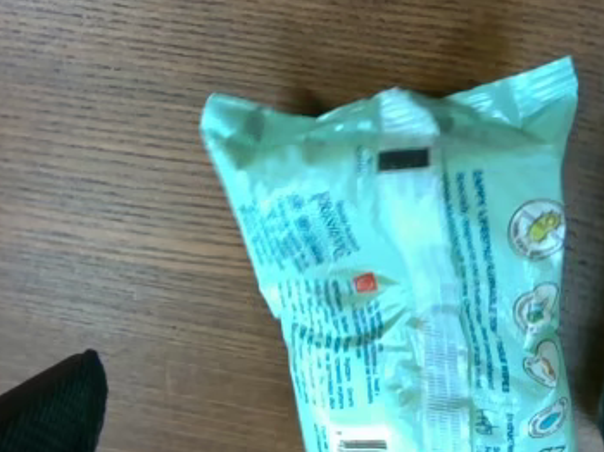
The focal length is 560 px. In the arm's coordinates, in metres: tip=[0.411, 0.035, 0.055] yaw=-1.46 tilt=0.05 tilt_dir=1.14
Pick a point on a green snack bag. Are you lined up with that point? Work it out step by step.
Green snack bag: pixel (397, 204)
Going straight down, the gripper lands at: (357, 289)
Error right in the picture ≈ 0.007 m
Error up in the picture ≈ 0.021 m
Picture right, in the arm's axes = (cos(yaw), sin(yaw)) = (cos(-1.46), sin(-1.46)) = (0.111, -0.994)
Picture up, in the arm's axes = (-sin(yaw), cos(yaw)) = (0.994, 0.111)
Move = error right × picture right + error up × picture up = 0.007 × (0.111, -0.994) + 0.021 × (0.994, 0.111) = (0.022, -0.005) m
Target = tip + move = (0.411, 0.035) + (0.022, -0.005) = (0.433, 0.030) m
Length of the move = √(0.022² + (-0.005)²) = 0.023 m
Lined up (within 0.02 m)? 0.023 ≥ 0.02, so no
